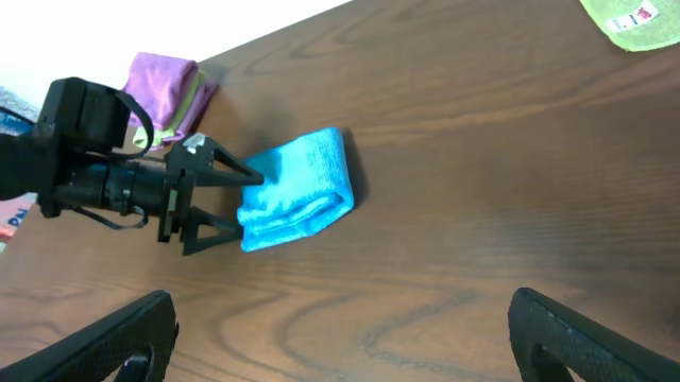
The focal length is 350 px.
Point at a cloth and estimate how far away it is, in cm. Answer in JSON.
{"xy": [303, 191], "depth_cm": 38.3}
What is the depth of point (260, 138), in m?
0.54
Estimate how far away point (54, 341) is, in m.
0.52
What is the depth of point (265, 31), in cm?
71.3
